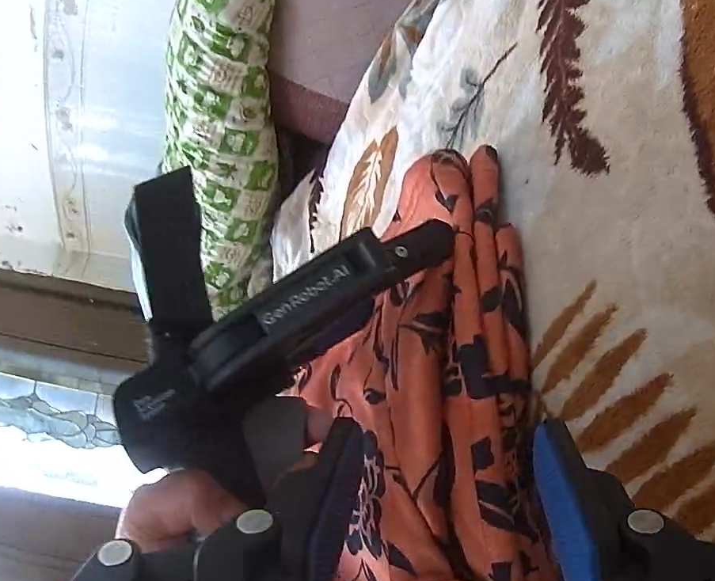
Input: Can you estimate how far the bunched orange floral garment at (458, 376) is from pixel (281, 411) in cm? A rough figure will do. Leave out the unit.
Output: 8
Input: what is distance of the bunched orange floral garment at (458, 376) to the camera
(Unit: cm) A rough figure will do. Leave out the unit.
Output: 19
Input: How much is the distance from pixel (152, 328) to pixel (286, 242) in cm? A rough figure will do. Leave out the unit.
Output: 44
